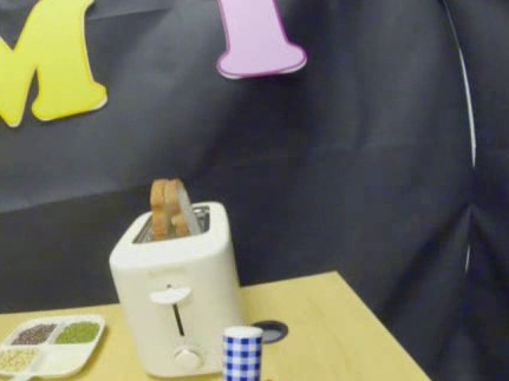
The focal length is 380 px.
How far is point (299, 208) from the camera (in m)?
0.682
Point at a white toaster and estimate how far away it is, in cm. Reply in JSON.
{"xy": [176, 271], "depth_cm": 34.1}
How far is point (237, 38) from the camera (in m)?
0.578
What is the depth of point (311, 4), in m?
0.568
